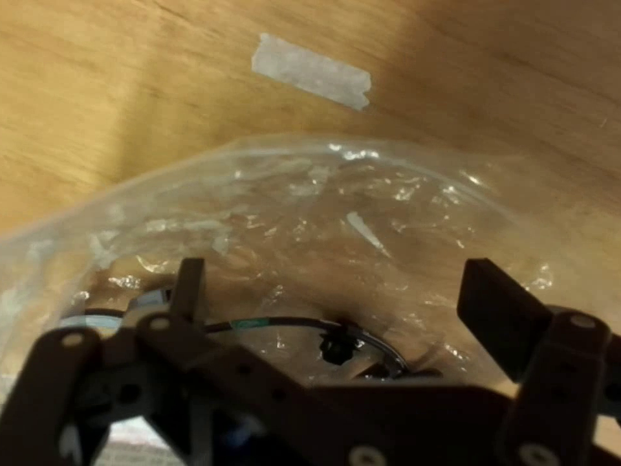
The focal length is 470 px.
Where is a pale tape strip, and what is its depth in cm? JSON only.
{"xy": [312, 70], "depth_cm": 16.0}
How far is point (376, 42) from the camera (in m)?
0.151
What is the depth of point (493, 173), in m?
0.167
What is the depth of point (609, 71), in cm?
14.3
